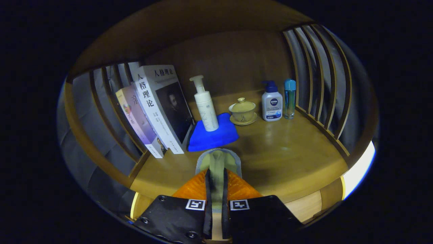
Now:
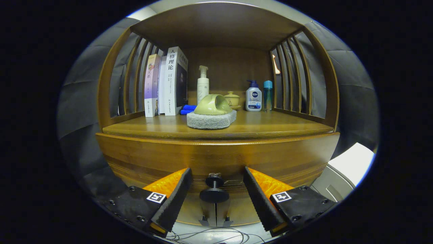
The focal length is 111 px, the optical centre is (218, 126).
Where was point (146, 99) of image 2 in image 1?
[146, 145]
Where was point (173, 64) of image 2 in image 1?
[151, 98]
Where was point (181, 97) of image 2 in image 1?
[183, 122]
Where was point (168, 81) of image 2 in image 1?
[157, 121]
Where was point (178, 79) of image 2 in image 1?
[169, 108]
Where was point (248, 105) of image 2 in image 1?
[266, 115]
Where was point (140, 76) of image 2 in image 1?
[124, 116]
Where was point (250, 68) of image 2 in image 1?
[262, 58]
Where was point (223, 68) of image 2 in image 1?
[224, 64]
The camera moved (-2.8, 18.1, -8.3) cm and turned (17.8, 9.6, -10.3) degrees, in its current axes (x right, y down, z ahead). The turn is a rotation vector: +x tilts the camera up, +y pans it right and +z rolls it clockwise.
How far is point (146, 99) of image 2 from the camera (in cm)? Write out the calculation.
Same point in image 1: (146, 145)
Lens distortion: too large to triangulate
Depth ≈ 27.6 cm
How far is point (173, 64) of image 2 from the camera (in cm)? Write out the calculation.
Same point in image 1: (151, 98)
Lens distortion: too large to triangulate
Depth ≈ 27.2 cm
